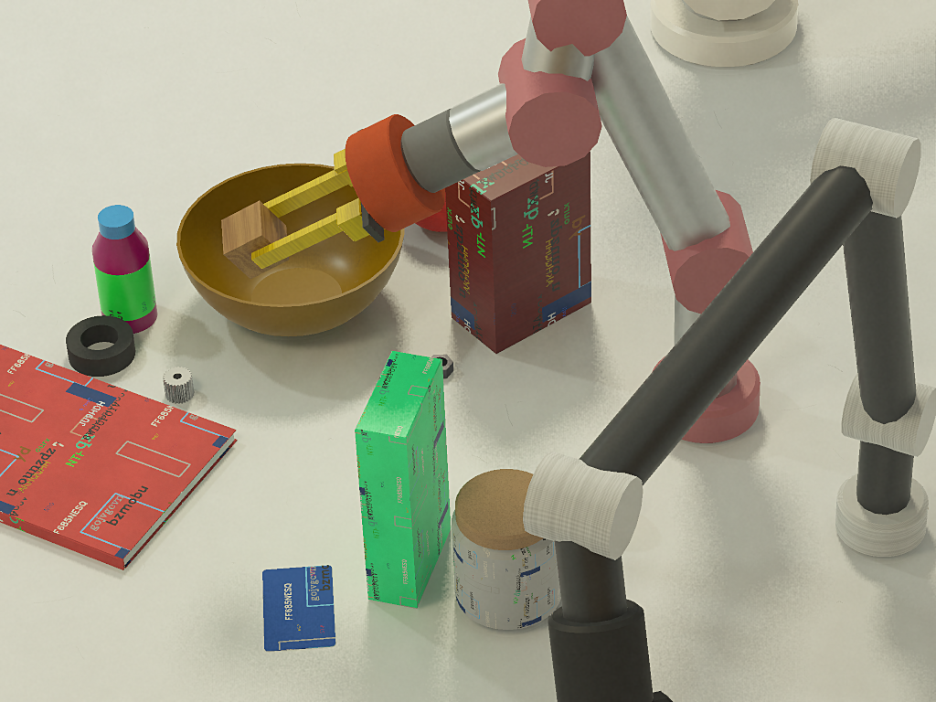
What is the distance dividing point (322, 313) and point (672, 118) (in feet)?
1.250

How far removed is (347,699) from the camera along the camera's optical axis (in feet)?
7.153

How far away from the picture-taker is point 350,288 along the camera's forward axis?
8.292 ft

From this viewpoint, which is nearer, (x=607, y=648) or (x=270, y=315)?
(x=607, y=648)

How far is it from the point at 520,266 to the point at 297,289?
0.219 metres

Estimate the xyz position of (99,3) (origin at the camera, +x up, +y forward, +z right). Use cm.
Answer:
(34.0, 287.6, -36.0)

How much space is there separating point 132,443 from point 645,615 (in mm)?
450

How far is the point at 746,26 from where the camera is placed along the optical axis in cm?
275.0

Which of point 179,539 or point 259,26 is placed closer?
point 179,539

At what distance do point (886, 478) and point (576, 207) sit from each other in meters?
0.370

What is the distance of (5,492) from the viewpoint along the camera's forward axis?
234.2cm

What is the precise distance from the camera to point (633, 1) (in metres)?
2.848

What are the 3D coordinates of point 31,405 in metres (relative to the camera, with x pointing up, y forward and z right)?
(-0.045, 2.419, -0.358)

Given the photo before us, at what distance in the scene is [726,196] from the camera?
230.2cm

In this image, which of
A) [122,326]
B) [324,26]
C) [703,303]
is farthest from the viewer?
[324,26]

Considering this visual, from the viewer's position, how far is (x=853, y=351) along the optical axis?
245.4 cm

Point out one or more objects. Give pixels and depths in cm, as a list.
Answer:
- jar (501, 554): 217.2 cm
- block (250, 237): 222.1 cm

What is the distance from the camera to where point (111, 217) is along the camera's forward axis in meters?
2.446
